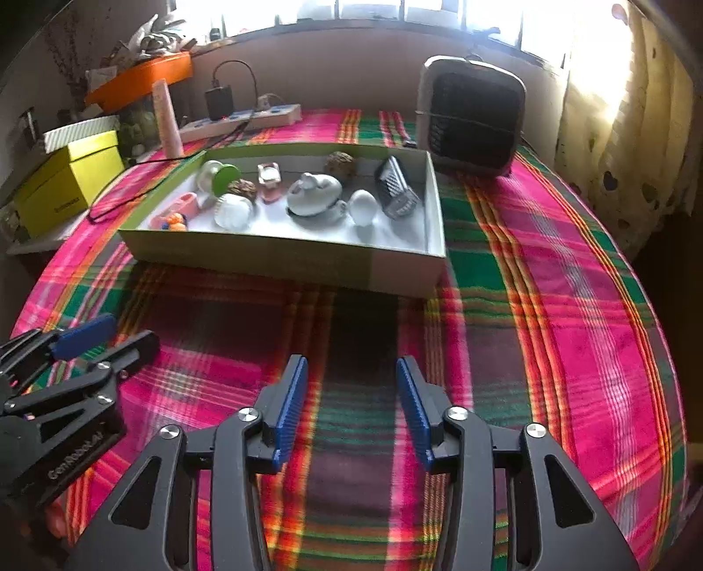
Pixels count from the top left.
Measured in 3D, the distance from pixel [527, 390] to pixel [479, 82] is 272 mm.
The camera sees pixel [479, 82] at a depth of 183 mm.
Pixel [338, 217] is at a depth of 205 mm.
